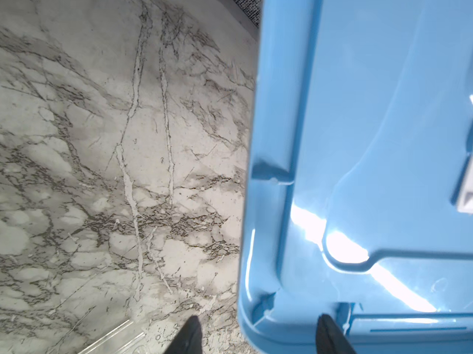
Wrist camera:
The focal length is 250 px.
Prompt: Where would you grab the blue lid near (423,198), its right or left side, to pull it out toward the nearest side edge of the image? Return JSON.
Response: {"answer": "right"}

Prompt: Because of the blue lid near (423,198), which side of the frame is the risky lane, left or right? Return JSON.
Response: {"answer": "right"}

